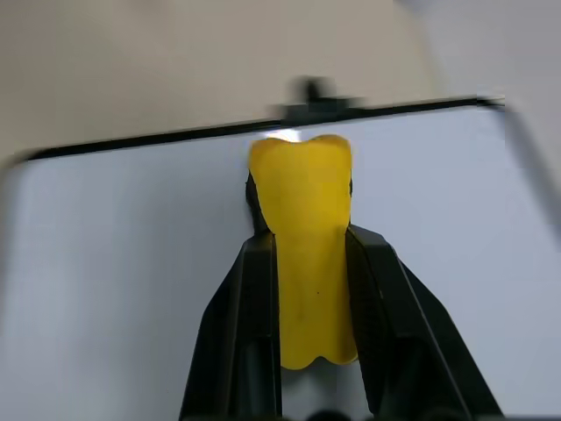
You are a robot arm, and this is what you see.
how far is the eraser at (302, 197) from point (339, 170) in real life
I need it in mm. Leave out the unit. 14
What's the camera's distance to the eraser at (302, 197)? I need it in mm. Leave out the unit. 98
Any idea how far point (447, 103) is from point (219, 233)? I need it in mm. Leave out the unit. 108
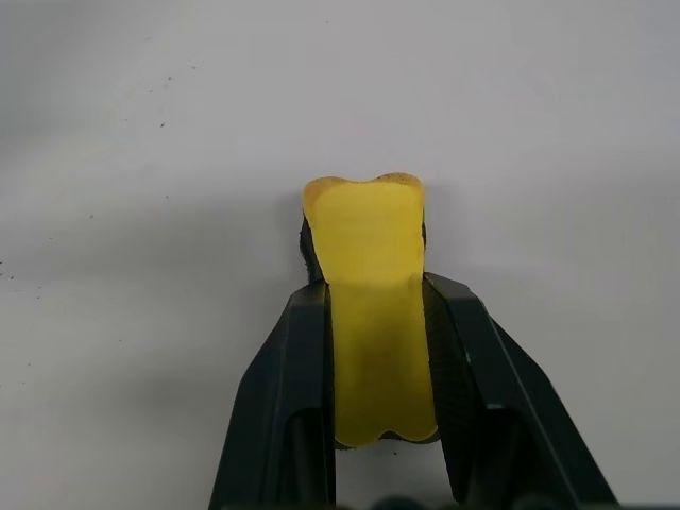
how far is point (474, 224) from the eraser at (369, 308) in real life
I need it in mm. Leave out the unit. 48
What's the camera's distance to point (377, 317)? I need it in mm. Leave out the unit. 93
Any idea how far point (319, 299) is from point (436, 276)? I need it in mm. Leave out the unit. 30
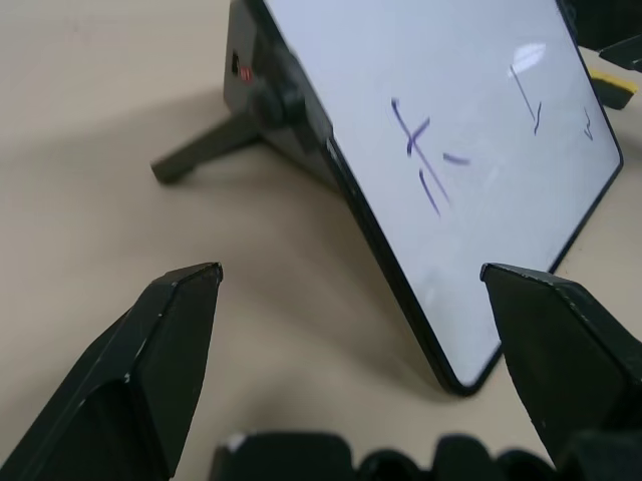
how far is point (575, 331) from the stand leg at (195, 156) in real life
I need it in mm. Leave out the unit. 151
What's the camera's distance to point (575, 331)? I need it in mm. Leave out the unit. 69
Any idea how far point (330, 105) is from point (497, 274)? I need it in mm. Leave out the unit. 80
